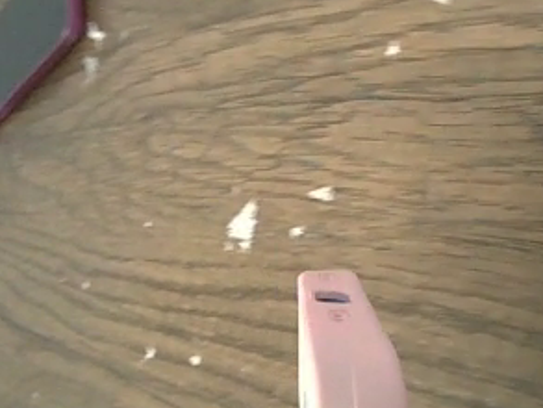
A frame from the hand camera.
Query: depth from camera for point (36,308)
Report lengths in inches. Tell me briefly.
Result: 15.9 inches.
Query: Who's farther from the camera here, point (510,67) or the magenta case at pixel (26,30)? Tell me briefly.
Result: I think the magenta case at pixel (26,30).
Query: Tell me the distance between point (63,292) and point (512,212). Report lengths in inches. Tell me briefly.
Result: Best guess: 10.2 inches.
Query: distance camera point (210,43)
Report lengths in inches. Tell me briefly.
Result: Point (210,43) sits about 12.4 inches away.
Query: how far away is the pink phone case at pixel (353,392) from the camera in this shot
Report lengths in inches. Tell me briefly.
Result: The depth is 3.3 inches.
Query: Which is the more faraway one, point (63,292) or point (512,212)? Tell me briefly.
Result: Farther: point (63,292)
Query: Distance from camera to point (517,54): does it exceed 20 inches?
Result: no
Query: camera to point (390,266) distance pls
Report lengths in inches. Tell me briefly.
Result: Close to 8.7 inches.
